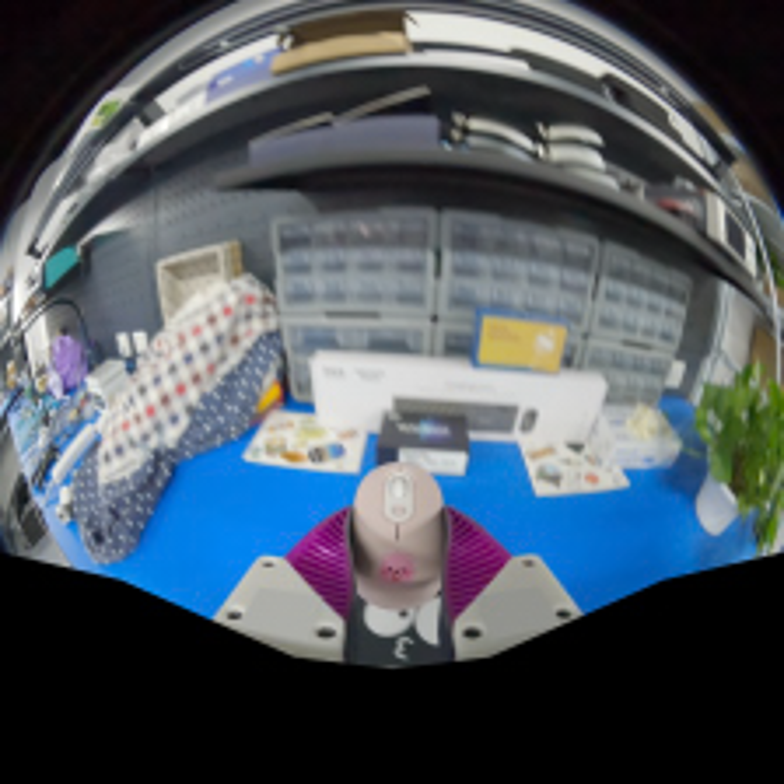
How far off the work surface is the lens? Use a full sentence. The lens's height over the work surface is 36.0 cm.
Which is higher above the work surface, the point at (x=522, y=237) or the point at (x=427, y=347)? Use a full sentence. Of the point at (x=522, y=237) and the point at (x=427, y=347), the point at (x=522, y=237) is higher.
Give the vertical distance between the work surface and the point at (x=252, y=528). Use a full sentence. Measured up from the work surface, the point at (x=252, y=528) is at 0.0 cm.
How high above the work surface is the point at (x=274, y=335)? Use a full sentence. Relative to the work surface, the height of the point at (x=274, y=335) is 16.1 cm.
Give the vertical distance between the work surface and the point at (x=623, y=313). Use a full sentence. The point at (x=623, y=313) is 26.3 cm above the work surface.
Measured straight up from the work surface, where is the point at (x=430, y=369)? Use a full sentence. The point at (x=430, y=369) is 13.9 cm above the work surface.
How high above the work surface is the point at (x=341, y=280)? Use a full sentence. Relative to the work surface, the height of the point at (x=341, y=280) is 26.8 cm.
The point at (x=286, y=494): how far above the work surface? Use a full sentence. Relative to the work surface, the height of the point at (x=286, y=494) is 0.0 cm.
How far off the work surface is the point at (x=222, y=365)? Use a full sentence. Relative to the work surface, the height of the point at (x=222, y=365) is 13.6 cm.
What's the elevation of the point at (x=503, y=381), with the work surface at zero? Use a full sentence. Measured up from the work surface, the point at (x=503, y=381) is at 12.8 cm.
